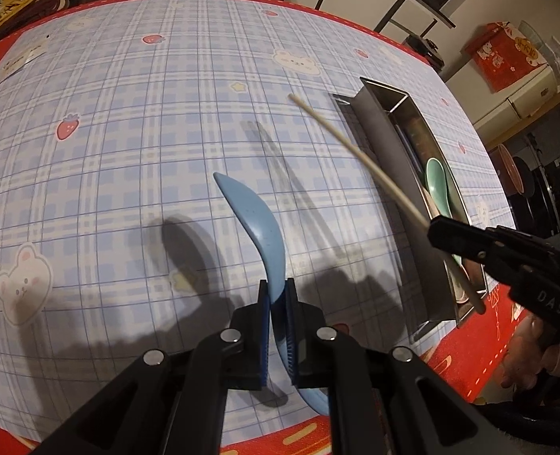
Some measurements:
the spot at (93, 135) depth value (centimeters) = 15.3
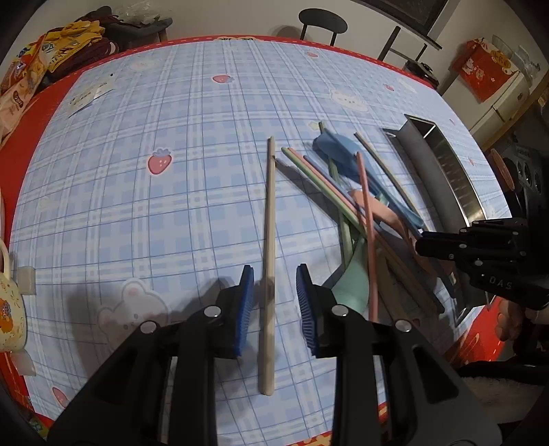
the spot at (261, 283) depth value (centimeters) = 15.0
